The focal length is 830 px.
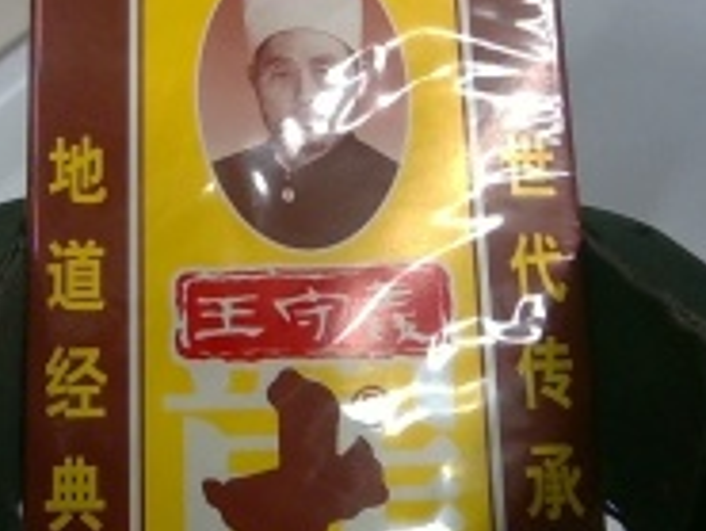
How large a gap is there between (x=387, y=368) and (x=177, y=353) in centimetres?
1.9

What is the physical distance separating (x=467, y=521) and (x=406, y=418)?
1.0cm

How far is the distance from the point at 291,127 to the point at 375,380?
25 millimetres

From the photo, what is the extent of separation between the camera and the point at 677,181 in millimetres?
278

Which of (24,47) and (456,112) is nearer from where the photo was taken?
(456,112)

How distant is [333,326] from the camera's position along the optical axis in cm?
7.8

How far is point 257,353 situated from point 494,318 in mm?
22

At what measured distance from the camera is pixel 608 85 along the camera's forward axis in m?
0.298

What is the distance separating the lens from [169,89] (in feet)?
0.257

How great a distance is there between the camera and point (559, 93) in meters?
0.086

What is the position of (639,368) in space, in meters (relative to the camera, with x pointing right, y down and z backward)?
(0.024, 0.009, -0.076)

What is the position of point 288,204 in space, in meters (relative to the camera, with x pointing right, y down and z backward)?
(-0.006, -0.006, -0.079)

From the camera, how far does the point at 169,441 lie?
0.073 metres

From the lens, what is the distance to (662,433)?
0.242 ft

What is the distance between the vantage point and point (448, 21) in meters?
0.085

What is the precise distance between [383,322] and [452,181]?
16 millimetres

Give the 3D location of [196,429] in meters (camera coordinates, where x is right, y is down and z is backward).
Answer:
(-0.014, 0.015, -0.074)

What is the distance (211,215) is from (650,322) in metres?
0.039

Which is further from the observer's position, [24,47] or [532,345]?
[24,47]

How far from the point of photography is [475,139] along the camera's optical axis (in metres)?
0.084
